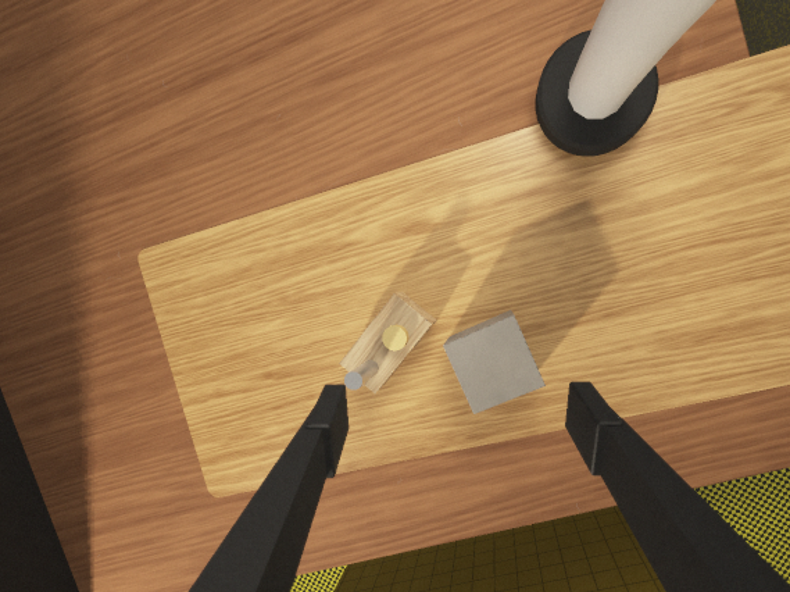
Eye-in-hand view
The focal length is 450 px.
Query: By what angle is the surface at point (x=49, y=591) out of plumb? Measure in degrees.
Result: 0
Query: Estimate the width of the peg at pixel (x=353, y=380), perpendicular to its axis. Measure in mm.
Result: 14
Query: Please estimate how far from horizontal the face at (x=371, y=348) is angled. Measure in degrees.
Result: 0
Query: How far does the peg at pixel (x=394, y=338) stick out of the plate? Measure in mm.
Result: 10
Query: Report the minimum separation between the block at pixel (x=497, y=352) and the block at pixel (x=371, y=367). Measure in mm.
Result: 18
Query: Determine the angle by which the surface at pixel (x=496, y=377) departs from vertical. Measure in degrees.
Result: 90
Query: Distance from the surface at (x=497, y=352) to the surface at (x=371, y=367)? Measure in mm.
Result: 101
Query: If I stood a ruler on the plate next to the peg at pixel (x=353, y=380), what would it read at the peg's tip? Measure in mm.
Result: 50
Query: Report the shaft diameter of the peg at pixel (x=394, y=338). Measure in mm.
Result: 20
